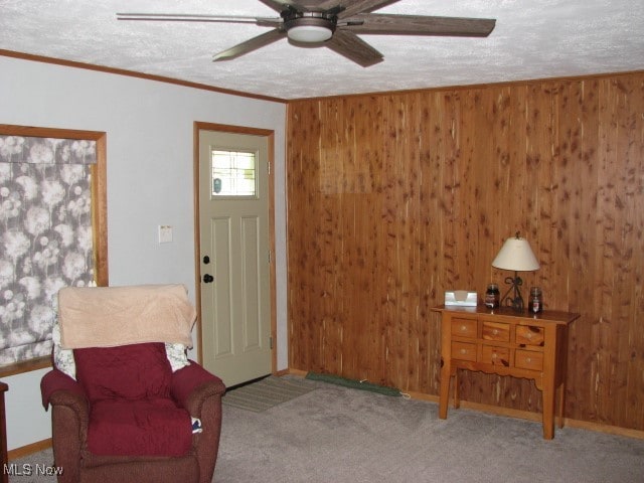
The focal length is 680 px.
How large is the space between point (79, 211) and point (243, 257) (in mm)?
1477

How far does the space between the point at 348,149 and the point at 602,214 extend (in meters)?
1.95

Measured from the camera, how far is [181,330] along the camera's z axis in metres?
3.93

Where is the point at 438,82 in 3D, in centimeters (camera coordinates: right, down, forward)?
(79, -108, 459)

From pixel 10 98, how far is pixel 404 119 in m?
2.67

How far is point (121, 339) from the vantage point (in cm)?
375

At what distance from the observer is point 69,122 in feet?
13.3

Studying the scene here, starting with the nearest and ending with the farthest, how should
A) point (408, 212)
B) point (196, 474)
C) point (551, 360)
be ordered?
point (196, 474)
point (551, 360)
point (408, 212)

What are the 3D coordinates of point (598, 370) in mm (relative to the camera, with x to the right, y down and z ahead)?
(1797, 841, 4398)

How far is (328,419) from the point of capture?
457 cm

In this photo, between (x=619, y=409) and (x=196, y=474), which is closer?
(x=196, y=474)

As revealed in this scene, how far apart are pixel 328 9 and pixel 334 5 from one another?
0.14 ft

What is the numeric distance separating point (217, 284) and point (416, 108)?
1980mm

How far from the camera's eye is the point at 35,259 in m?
3.98

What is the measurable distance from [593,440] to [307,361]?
232 cm

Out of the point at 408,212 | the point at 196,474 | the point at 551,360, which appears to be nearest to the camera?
the point at 196,474

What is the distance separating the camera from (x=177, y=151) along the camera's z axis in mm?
4734

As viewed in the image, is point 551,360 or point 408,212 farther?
point 408,212

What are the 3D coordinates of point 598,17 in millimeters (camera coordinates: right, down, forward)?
(1186, -962, 2904)

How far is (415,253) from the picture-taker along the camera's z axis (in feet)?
16.5

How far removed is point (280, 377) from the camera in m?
5.58

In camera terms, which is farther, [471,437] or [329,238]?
[329,238]

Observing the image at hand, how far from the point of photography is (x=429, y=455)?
13.0 feet
